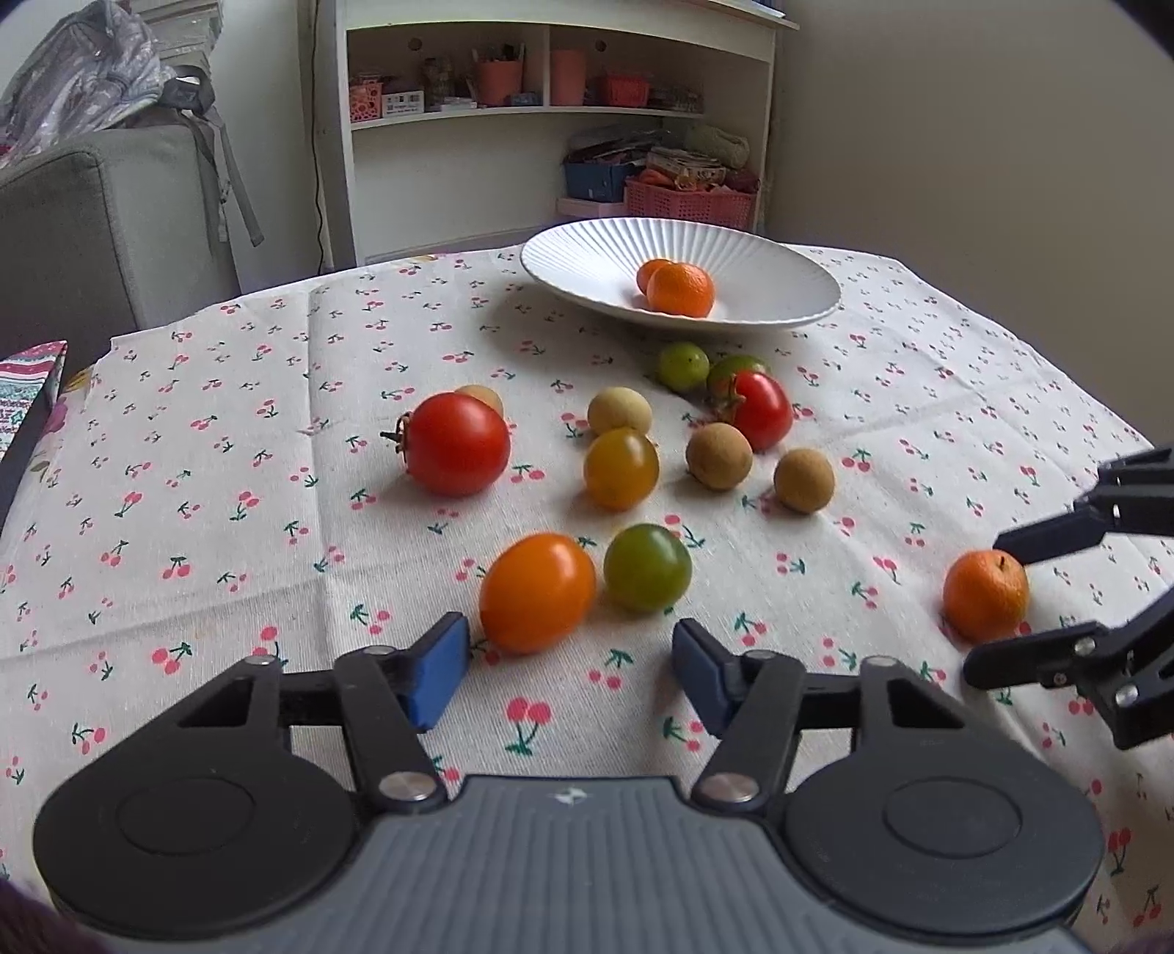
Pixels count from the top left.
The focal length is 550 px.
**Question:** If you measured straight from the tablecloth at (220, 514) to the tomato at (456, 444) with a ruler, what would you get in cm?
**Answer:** 11.1 cm

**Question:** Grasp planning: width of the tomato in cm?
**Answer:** 4.1 cm

